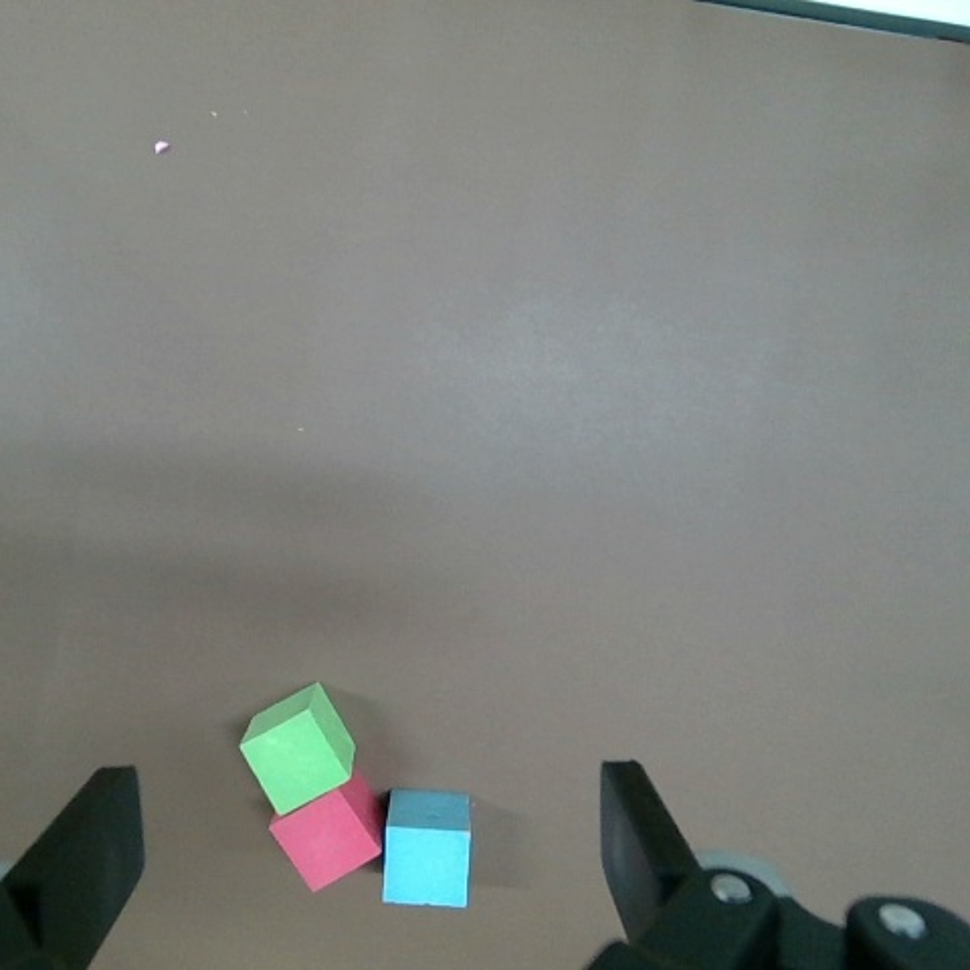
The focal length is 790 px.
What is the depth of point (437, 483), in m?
0.59
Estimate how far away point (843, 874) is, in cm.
61.8
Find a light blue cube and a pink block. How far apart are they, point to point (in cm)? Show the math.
Light blue cube: pixel (427, 829), depth ≈ 56.7 cm
Pink block: pixel (328, 837), depth ≈ 56.1 cm
Offset across the image ≈ 7.1 cm
Depth offset = 56.7 - 56.1 = 0.6 cm
Distance = sqrt(offset across the image^2 + depth offset^2) = sqrt(7.1^2 + 0.6^2) = 7.1 cm
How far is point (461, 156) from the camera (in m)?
0.57
